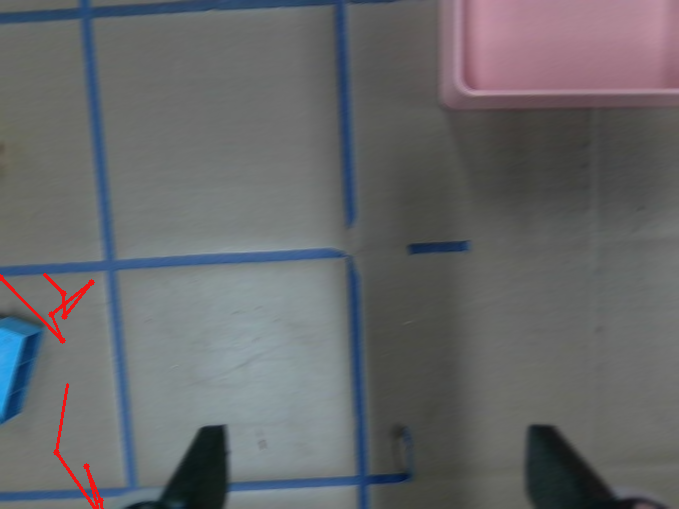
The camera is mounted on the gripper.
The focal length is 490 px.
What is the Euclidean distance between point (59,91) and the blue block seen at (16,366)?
Roughly 266 mm in a straight line.
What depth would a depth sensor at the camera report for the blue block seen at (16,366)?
The blue block seen at (16,366) sits about 469 mm away.
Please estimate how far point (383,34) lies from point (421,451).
That's roughly 417 mm.
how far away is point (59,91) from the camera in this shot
Roughly 471 mm.
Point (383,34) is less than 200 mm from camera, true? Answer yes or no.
no
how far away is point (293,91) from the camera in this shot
It's about 471 mm away.
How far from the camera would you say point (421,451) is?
The depth is 510 mm.
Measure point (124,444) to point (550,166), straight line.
About 515 mm.
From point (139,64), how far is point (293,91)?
Best guess: 148 mm.
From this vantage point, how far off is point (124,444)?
Looks like 509 mm.
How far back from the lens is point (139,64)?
Somewhere near 468 mm.
